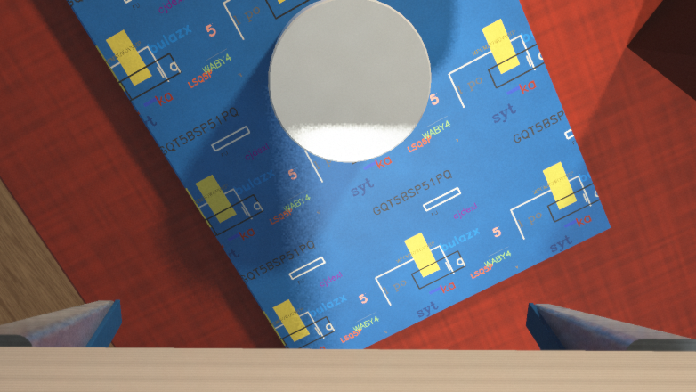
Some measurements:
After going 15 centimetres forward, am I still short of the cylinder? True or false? False.
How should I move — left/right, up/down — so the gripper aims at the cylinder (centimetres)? Right 1.1 centimetres and up 4.0 centimetres.
